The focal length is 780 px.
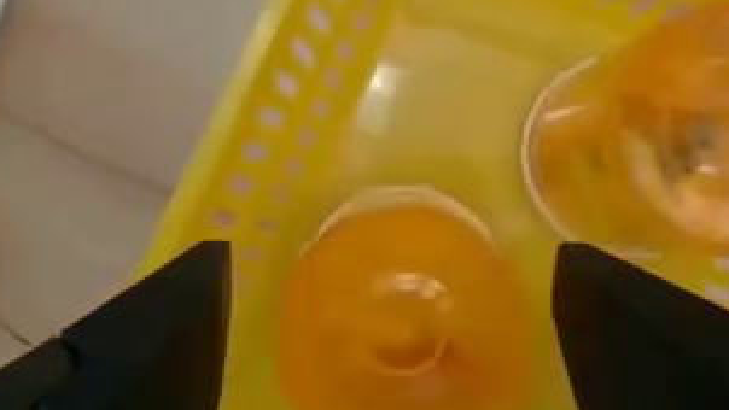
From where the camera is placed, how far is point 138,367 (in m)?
0.07

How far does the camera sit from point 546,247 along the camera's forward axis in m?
0.18

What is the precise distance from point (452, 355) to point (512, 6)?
8.6cm

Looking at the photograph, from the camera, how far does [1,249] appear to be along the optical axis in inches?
7.71

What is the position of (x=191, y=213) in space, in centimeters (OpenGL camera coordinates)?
(-2.9, -0.1, -13.2)

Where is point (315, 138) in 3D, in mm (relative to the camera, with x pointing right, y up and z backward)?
(-11, 15, -171)

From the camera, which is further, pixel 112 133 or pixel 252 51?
pixel 112 133

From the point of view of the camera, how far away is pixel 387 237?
0.15m

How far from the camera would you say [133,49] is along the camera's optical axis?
193mm

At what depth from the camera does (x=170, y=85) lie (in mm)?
193

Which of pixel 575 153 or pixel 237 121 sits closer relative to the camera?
pixel 237 121

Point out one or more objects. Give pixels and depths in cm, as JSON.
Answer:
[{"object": "small yellow basket", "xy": [343, 39], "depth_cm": 16.1}]

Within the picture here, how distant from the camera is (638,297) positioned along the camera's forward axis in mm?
88

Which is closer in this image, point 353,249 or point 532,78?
point 353,249

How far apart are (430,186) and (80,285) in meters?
0.09

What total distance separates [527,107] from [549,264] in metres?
0.04

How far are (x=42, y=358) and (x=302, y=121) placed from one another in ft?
0.31

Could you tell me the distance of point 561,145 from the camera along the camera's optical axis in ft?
0.57
